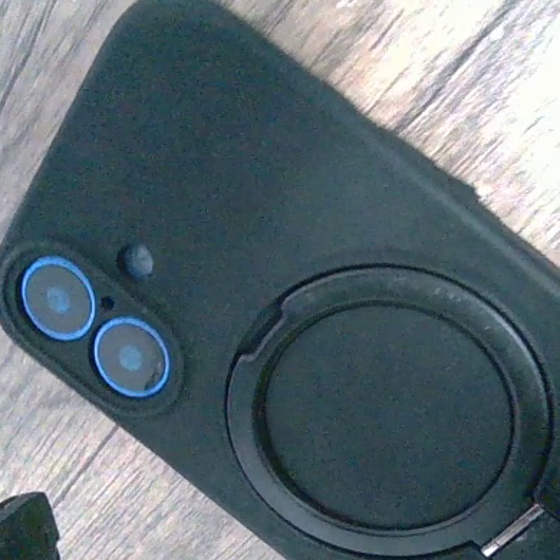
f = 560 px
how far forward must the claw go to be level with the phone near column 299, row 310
Around 1.9 centimeters forward.
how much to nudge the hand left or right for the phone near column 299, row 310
Looks like 0.3 centimeters to the left.
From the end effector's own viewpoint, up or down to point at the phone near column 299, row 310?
Up in the wrist-cam view.
